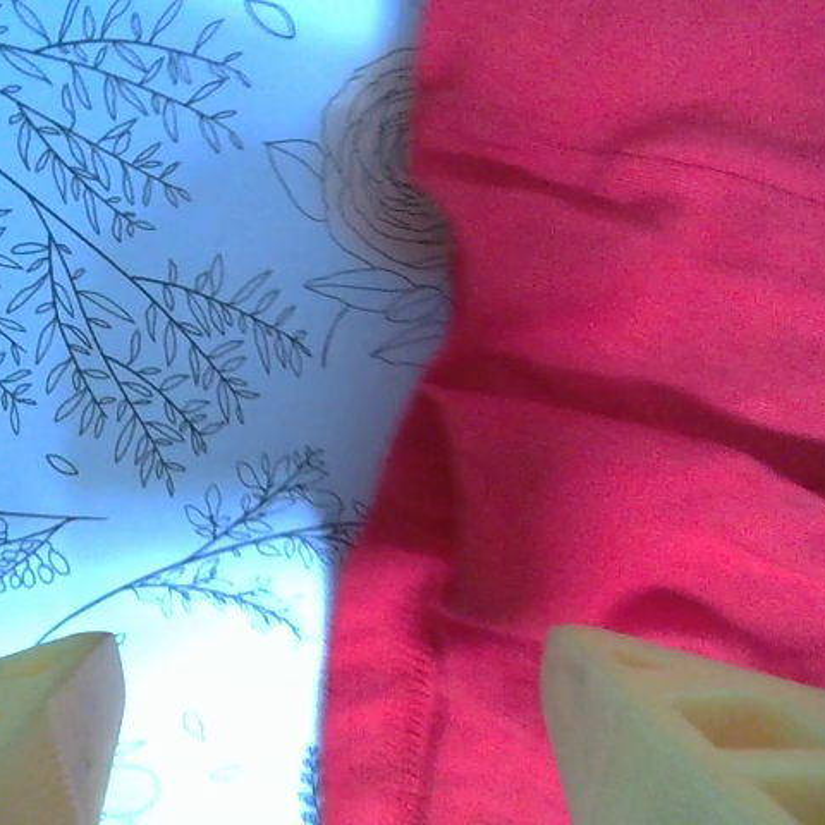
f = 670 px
Is the shirt seen at [623, 342] to your left, gripper-wise? (Y/N) N
How much further along its pointing direction must the tool tip go to reach the level of the shirt seen at [623, 342]? (in inches) 1.9
on the wrist cam picture how far up or down is the shirt seen at [623, 342] from where the fingers aim
(in inches) up: 1.2
